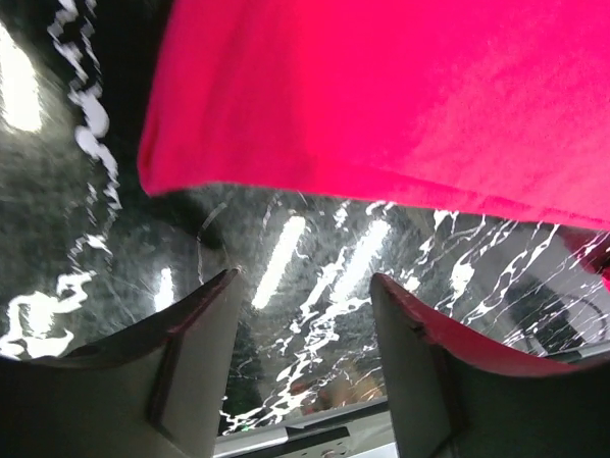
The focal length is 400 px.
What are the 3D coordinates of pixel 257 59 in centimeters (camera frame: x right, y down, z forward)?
(-1.2, -4.3, 10.1)

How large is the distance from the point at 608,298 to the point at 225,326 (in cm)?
45.8

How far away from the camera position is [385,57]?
11.5 centimetres

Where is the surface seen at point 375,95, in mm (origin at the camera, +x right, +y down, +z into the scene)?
(22, -42, 123)

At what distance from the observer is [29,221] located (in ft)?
0.373

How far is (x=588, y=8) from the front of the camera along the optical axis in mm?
129

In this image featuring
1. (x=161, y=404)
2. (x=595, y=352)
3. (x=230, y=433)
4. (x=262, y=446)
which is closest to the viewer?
(x=161, y=404)

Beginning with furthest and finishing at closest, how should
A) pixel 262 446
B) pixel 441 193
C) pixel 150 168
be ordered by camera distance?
pixel 262 446, pixel 441 193, pixel 150 168

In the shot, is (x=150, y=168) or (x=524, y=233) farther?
(x=524, y=233)

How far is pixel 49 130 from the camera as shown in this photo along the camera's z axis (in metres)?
0.098

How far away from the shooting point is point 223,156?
11.7 centimetres

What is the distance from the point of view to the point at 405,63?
11.9cm

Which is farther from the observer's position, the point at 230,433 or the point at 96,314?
the point at 230,433

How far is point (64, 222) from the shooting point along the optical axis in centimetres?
11.8

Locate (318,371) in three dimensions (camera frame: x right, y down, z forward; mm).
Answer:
(9, 97, 268)

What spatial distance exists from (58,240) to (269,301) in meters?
0.093

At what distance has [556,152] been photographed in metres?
0.183

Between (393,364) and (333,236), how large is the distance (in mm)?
69

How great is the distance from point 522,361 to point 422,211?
0.117m

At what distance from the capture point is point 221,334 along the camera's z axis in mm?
119

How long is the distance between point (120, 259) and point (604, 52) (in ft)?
0.631

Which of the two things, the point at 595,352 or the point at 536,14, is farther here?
the point at 595,352

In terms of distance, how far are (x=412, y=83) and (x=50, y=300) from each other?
0.465ft
